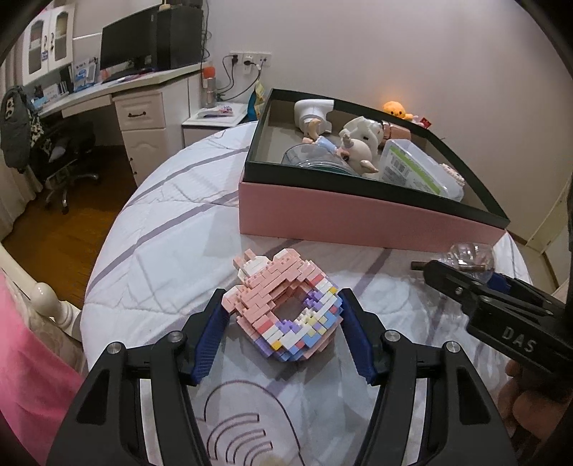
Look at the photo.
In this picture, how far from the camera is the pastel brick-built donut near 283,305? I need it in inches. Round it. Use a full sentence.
From the viewpoint of this photo, the pastel brick-built donut near 283,305 is 5 inches away.
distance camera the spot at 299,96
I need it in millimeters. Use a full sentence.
The spot at 299,96 lies at roughly 278 millimeters from the camera.
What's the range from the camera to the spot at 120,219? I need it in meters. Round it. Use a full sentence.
Seen from the camera, the spot at 120,219 lies at a depth of 0.15 meters.
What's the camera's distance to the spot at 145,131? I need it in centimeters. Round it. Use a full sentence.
The spot at 145,131 sits 82 centimeters from the camera.
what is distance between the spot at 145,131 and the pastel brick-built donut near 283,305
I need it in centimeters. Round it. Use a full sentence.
Going straight from the spot at 145,131 to the pastel brick-built donut near 283,305 covers 109 centimeters.
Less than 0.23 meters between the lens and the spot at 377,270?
Yep
